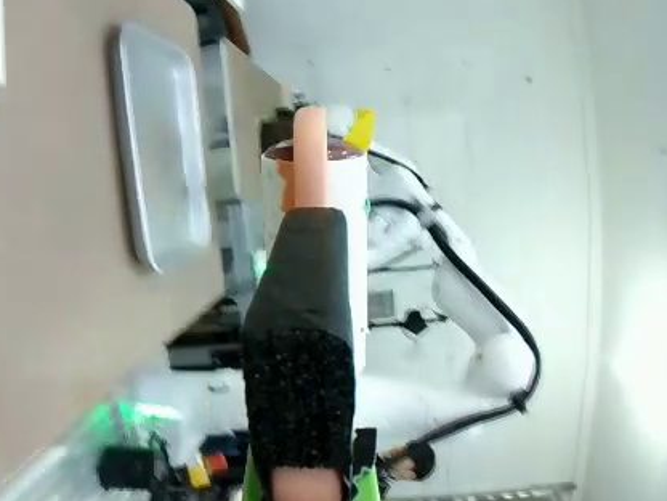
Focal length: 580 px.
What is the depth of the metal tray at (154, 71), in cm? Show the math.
Actual span ~ 36.4 cm
Opposite edges: (150, 32), (174, 265)
Span in pixels = sqrt((174 - 150)**2 + (265 - 32)**2) = 234 px
Distance = focal length * actual span / span in pixels = 580 * 36.4 / 234 = 90.2 cm
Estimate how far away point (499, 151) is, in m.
3.616
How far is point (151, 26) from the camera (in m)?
0.876
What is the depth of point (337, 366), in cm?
9.8
